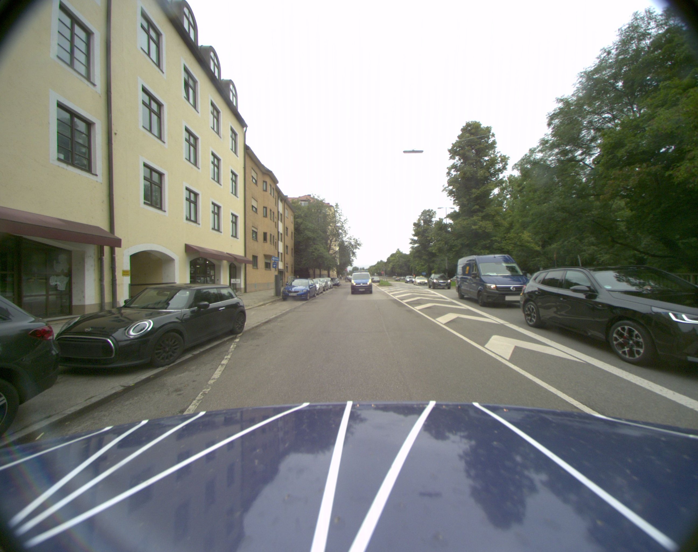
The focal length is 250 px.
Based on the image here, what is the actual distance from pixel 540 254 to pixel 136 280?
70863 millimetres

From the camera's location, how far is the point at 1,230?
5742 millimetres

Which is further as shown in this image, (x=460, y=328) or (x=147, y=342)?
(x=460, y=328)

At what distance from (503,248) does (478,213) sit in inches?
208

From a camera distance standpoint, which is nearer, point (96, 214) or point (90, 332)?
point (90, 332)

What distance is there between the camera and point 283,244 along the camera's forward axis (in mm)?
35048

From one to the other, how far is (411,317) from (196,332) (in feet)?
23.4

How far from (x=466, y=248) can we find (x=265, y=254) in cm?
2422

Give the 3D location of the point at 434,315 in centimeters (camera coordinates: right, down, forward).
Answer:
(340, 148, 989)

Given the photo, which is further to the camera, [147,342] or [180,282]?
[180,282]

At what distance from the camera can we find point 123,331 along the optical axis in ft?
13.3

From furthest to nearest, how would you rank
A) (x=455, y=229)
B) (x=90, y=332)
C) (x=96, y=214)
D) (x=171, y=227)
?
1. (x=455, y=229)
2. (x=171, y=227)
3. (x=96, y=214)
4. (x=90, y=332)

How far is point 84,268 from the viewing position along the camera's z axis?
8.31 meters

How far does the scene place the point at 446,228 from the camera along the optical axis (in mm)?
34184

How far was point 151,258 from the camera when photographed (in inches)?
495

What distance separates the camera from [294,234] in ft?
138

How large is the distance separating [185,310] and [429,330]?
628 centimetres

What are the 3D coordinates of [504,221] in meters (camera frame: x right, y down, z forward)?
(20.21, -7.47, 32.06)

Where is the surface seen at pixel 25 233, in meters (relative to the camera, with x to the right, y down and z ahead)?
(-8.16, -1.13, 6.16)

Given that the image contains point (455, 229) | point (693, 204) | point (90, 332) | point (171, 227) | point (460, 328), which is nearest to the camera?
point (90, 332)

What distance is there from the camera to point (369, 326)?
811cm

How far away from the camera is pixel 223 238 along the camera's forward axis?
1764 cm

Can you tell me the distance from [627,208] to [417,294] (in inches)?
537
